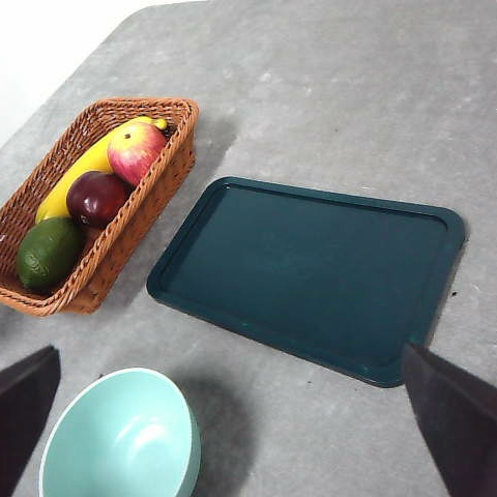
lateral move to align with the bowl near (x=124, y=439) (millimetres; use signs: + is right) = -87
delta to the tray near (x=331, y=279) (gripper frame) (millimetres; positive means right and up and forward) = (+86, -99, +260)
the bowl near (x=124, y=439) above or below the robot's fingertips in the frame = below
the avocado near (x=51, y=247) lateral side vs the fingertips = left
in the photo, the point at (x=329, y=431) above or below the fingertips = below
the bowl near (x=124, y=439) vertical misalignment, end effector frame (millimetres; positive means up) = -214
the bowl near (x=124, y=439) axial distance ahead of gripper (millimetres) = 197
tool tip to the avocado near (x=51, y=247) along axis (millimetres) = 353
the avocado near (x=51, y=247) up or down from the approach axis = down
